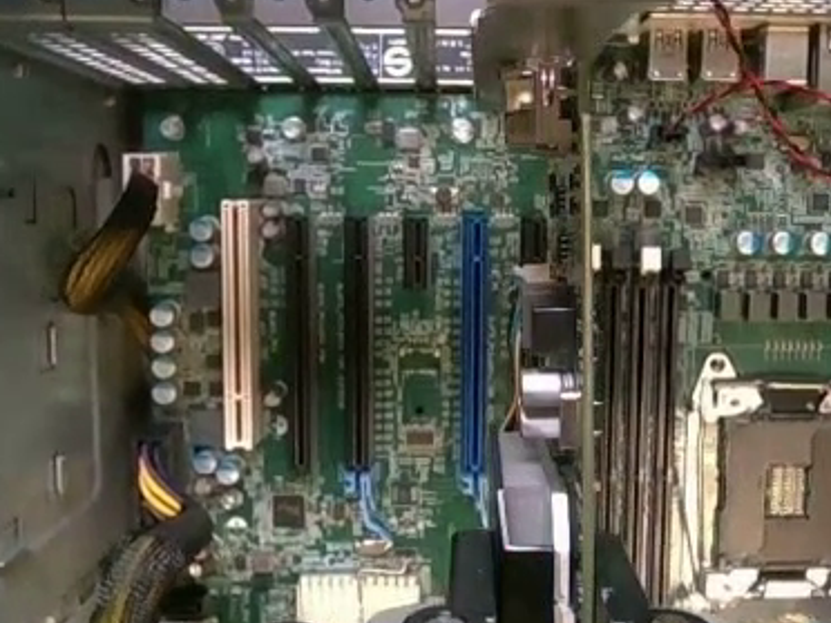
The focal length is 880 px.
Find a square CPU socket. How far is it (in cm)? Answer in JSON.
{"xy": [789, 467], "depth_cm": 32.0}
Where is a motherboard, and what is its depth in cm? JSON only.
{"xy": [367, 260], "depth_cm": 30.0}
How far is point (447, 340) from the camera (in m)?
0.31
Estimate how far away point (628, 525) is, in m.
0.32
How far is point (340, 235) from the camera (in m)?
0.31
